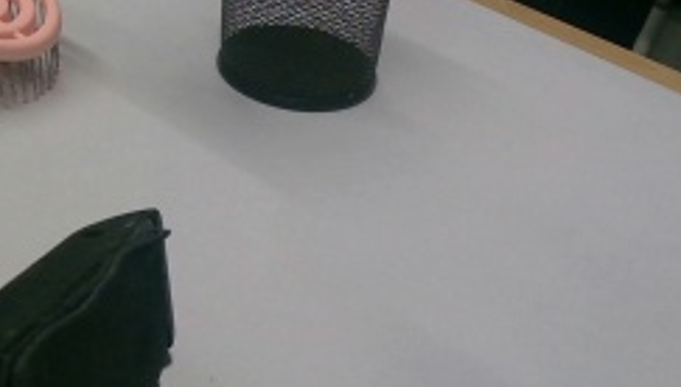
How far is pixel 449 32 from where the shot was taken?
15.91 inches

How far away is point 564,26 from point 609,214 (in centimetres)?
29.1

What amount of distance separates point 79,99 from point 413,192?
152 mm

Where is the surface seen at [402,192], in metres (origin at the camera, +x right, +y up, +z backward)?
(0.027, 0.001, -0.261)

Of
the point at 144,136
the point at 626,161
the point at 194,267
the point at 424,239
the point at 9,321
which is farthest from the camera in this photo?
the point at 626,161

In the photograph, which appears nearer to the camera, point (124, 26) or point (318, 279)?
point (318, 279)

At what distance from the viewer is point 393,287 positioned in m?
0.22

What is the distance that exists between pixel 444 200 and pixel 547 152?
3.07 inches

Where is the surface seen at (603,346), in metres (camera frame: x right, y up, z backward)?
(0.094, -0.055, -0.210)

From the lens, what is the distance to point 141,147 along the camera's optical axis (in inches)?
10.13

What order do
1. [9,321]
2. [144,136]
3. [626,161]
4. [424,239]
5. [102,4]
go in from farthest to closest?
[102,4] → [626,161] → [144,136] → [424,239] → [9,321]

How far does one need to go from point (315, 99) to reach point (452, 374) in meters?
0.15

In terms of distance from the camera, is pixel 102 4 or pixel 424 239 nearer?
pixel 424 239

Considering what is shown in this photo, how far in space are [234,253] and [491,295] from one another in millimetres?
94

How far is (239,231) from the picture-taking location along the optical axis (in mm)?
228

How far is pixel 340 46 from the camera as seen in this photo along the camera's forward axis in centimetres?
28.3

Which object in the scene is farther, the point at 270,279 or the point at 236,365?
the point at 270,279

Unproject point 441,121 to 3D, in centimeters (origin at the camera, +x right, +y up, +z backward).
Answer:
(5.2, 3.7, -31.1)

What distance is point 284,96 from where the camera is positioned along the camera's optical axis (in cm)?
29.4

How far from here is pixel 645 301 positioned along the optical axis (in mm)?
230

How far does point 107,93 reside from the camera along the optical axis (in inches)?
11.15

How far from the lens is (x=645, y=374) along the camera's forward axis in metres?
0.20

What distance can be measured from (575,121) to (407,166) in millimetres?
120
